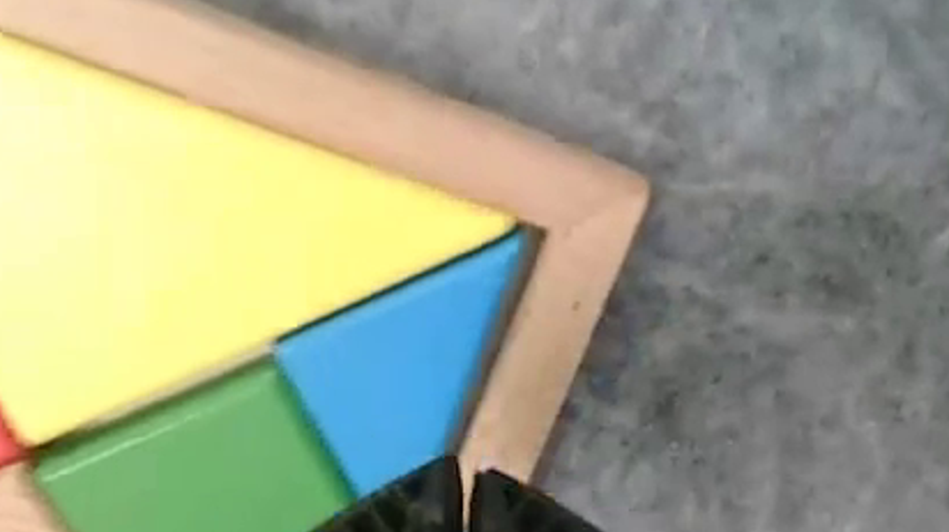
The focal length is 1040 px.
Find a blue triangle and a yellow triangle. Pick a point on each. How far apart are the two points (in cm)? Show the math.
Blue triangle: pixel (383, 374), depth ≈ 13.7 cm
Yellow triangle: pixel (107, 236), depth ≈ 12.9 cm
Offset across the image ≈ 3.7 cm
Depth offset = 13.7 − 12.9 = 0.8 cm
Total distance = √(offset across the image² + depth offset²) = √(3.7² + 0.8²) = 3.8 cm
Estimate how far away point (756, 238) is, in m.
0.137
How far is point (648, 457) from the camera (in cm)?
14.7
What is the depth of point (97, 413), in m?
0.137
